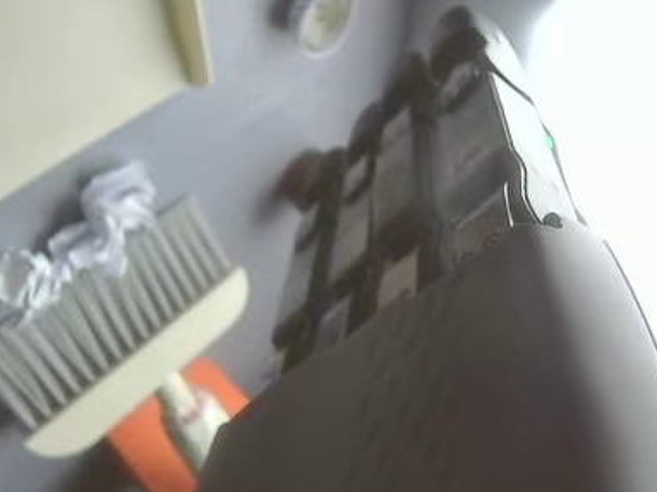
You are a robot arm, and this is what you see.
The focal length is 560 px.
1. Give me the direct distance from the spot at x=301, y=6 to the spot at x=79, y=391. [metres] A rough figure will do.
About 0.24 metres.
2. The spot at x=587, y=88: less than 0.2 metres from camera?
Nope.
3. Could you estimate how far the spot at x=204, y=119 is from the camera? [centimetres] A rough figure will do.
About 30 centimetres.
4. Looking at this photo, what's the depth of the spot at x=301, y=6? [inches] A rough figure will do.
About 12 inches.
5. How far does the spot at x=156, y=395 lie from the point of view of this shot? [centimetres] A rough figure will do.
About 36 centimetres.
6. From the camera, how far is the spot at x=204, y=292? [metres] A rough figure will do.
About 0.36 metres.
